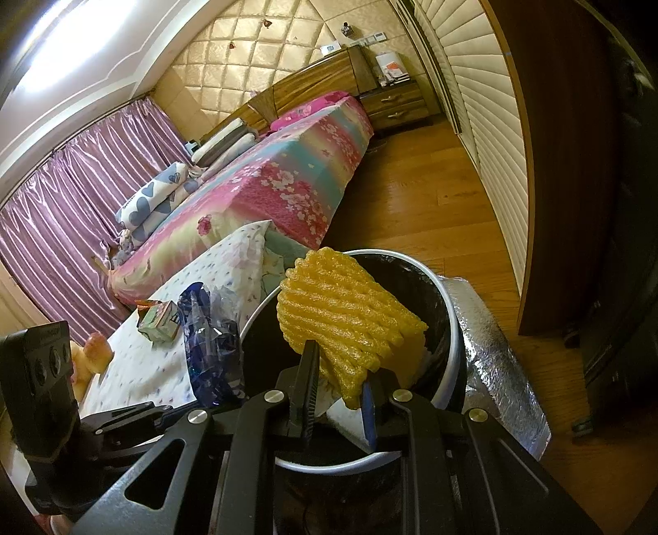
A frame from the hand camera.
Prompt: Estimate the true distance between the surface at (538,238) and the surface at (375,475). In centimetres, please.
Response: Looks like 40.5 cm.

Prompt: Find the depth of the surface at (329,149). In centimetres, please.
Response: 112.0 cm.

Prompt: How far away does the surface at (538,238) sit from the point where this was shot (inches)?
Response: The camera is 12.2 in from the surface at (538,238).

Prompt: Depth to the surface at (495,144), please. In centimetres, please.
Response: Its depth is about 53.8 cm.

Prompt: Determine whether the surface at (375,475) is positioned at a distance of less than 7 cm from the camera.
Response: No

